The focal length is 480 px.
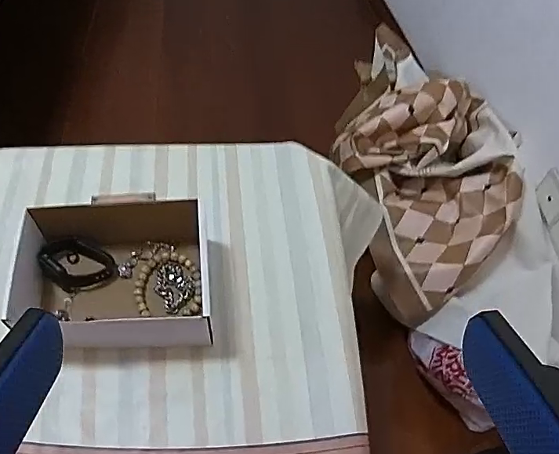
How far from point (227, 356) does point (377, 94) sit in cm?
73.9

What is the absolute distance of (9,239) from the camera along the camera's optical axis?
1.572 feet

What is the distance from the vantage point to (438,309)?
0.801 meters

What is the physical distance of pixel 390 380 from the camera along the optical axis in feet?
2.839

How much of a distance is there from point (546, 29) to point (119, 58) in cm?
116.5

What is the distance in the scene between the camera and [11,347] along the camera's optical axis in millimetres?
88

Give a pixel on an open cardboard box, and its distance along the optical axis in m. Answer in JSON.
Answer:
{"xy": [140, 333], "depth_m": 0.396}

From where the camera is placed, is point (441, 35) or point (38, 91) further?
point (38, 91)

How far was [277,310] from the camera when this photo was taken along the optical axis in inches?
18.15

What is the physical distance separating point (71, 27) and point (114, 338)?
55.29 inches

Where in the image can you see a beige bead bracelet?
(141,279)

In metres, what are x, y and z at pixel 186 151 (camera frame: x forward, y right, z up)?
(0.563, -0.110, 0.089)

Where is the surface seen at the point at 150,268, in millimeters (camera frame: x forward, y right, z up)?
(469, -127, -43)

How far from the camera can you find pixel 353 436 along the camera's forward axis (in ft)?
1.305

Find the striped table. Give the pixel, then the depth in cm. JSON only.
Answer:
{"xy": [281, 270], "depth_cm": 48.6}

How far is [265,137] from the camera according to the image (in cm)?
120.3

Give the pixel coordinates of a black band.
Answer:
(74,263)

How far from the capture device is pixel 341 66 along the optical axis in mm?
1381

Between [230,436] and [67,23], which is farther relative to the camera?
[67,23]

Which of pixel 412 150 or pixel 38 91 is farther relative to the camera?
pixel 38 91

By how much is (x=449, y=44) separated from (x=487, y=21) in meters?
0.195
